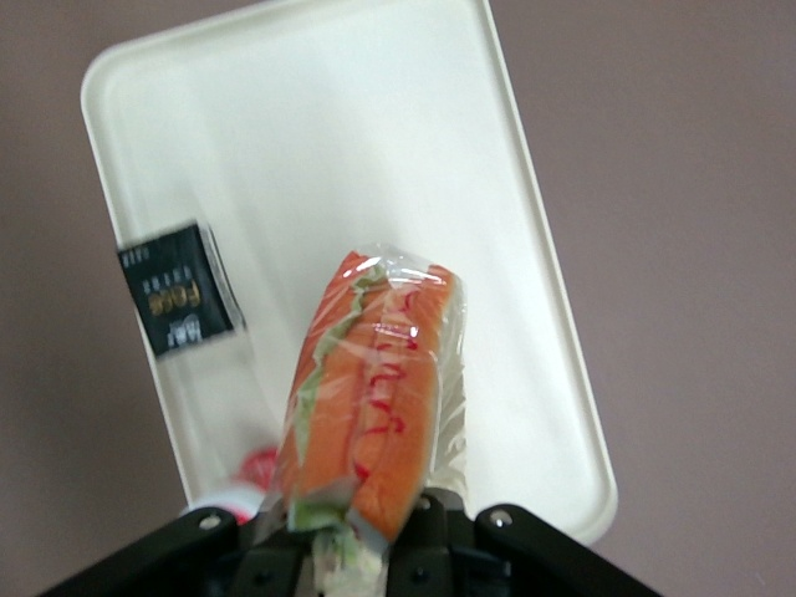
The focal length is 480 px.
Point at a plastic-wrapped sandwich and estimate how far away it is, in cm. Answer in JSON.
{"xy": [377, 398], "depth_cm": 11.2}
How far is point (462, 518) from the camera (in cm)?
10.5
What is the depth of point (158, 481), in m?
0.318
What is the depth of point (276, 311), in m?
0.312
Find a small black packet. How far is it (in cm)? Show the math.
Pixel: (178, 282)
Endpoints: (160, 235), (200, 342)
Apparent size = sqrt((200 - 160)^2 + (342 - 235)^2) = 114 px
Real size ≈ 6.9 cm
Distance = focal length * real size / apparent size = 480 * 6.9 / 114 = 29.1 cm
